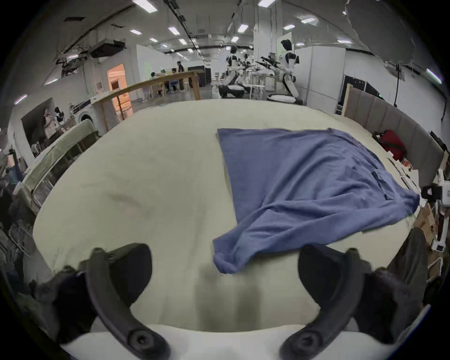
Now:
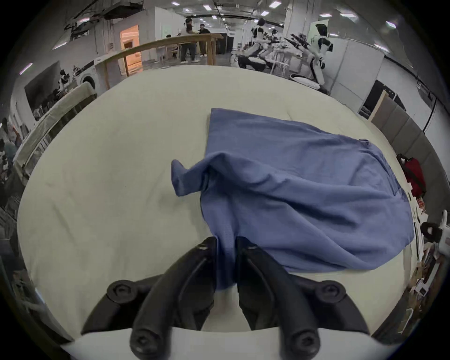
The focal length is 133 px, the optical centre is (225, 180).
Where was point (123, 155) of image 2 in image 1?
[168, 157]
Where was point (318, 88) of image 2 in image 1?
[294, 101]
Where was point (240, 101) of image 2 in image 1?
[233, 123]
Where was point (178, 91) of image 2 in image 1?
[188, 122]
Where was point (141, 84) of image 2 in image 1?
[150, 119]
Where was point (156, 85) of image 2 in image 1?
[165, 119]
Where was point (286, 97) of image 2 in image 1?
[264, 115]
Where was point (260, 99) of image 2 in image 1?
[245, 119]
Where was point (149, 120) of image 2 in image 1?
[176, 140]
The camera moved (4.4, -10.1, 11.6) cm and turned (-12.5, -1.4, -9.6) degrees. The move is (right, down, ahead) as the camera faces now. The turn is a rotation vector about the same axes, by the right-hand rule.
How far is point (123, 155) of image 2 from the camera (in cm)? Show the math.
Same point in image 1: (168, 157)
Lens distortion: too large to triangulate
Depth ≈ 16.5 cm
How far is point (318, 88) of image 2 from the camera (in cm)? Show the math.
Same point in image 1: (294, 101)
Lens distortion: too large to triangulate
Depth ≈ 151.5 cm
